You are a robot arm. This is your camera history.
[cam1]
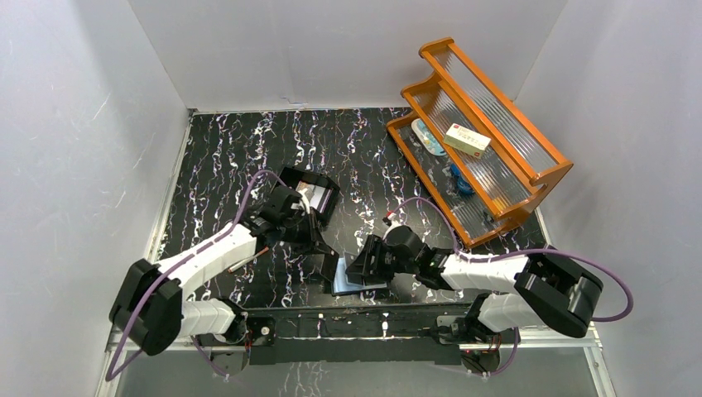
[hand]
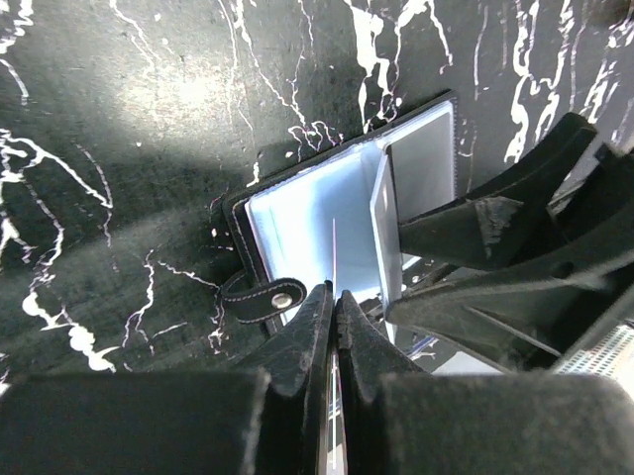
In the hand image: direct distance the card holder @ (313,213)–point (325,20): 0.09 m
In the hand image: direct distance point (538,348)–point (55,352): 0.21 m
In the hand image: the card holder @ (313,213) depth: 0.23 m
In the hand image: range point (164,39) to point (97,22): 0.02 m
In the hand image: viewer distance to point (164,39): 0.15 m
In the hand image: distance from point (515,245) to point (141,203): 0.18 m
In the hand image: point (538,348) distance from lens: 0.20 m
